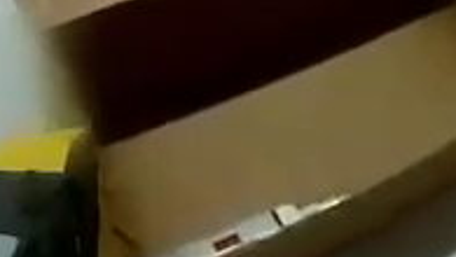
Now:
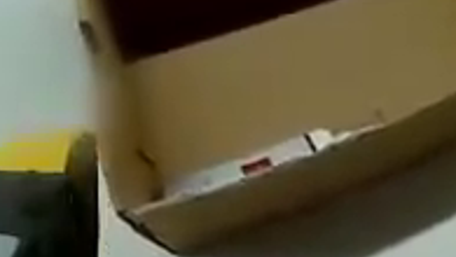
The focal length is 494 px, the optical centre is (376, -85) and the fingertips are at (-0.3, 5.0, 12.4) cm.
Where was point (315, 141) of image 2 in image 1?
[281, 217]
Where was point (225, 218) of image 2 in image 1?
out of view
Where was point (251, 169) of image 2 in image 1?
[222, 246]
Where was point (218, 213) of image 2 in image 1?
out of view
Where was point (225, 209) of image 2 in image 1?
out of view
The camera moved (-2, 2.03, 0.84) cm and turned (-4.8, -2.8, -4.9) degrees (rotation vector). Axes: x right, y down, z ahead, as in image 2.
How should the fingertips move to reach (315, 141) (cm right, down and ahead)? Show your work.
Match in image 1: (281, 217)
Lens distortion: too large to triangulate
Depth ~ 22.1 cm
Right of the camera ~ -2.9 cm
Down from the camera ~ 11.0 cm
Offset = (right, down, depth) - fingertips = (-2.9, 11.0, 22.1) - (-0.3, 5.0, 12.4) = (-2.6, 6.0, 9.7) cm
Between the fingers? no
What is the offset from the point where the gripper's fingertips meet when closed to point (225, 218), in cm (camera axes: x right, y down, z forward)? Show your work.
Match in image 1: out of view, so can't triangulate
Depth ~ 17.6 cm
Right of the camera ~ -6.5 cm
Down from the camera ~ 13.0 cm
Offset = (right, down, depth) - fingertips = (-6.5, 13.0, 17.6) - (-0.3, 5.0, 12.4) = (-6.2, 8.0, 5.2) cm
Between the fingers? no
